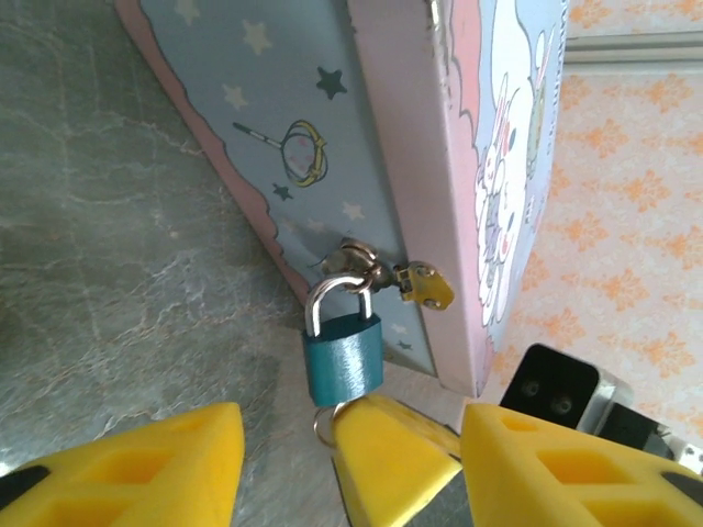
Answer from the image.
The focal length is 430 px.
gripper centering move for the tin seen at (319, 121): 0.7cm left; 6.0cm up
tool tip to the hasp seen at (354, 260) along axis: 4.2cm
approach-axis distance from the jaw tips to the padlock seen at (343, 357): 3.3cm
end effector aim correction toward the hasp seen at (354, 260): 0.0cm right; 1.9cm up
